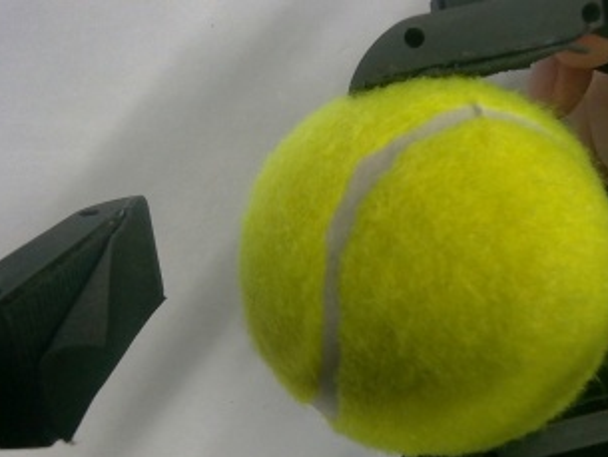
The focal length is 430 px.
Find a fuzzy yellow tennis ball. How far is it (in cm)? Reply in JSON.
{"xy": [433, 256], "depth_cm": 5.0}
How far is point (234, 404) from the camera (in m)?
0.17
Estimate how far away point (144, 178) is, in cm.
14.1
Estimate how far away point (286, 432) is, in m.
0.18
